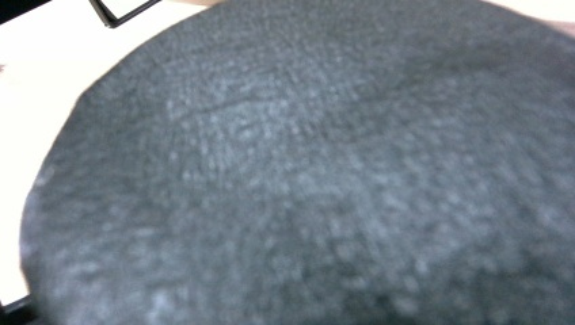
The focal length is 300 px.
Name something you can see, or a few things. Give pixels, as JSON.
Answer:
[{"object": "lid", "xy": [305, 190]}]

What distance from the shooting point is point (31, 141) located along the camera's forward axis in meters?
0.213

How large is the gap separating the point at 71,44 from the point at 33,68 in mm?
47

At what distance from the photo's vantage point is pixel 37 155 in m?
0.202

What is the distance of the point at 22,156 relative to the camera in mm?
203

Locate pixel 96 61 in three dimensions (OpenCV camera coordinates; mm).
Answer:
(-182, -97, 281)

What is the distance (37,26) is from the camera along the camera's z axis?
36.4 centimetres

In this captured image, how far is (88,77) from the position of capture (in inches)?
10.34

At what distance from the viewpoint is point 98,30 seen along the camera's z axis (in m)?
0.330

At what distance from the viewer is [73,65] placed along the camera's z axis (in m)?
0.282

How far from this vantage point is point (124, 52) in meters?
0.286

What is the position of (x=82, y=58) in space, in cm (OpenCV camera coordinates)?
(-20.3, -10.3, 29.0)
